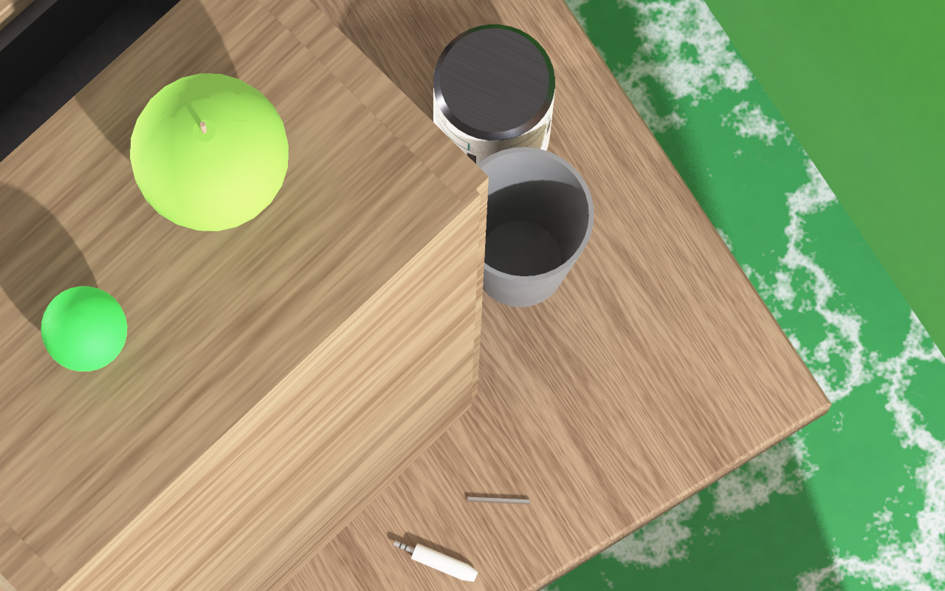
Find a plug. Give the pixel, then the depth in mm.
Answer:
(440,561), 1921 mm

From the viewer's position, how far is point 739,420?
1956 millimetres

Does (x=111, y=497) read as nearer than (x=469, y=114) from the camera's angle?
Yes

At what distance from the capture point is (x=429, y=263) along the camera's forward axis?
60.17 inches

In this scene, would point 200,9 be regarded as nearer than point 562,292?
Yes

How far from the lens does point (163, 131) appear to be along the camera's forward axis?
1437 millimetres

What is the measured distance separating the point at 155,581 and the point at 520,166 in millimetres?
416

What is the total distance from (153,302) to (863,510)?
127.4cm

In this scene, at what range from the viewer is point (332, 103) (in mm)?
1508

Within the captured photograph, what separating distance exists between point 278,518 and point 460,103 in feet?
0.981

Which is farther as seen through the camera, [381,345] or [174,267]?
[381,345]

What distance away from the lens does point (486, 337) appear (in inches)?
77.46

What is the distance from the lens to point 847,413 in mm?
2670

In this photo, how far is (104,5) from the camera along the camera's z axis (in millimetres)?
1616

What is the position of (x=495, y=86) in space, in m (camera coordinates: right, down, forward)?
(0.014, -0.126, 1.893)

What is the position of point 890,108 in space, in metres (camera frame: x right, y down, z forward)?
(0.325, -0.145, 2.438)

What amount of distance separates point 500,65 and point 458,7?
0.136m

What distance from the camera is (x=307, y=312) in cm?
148.2
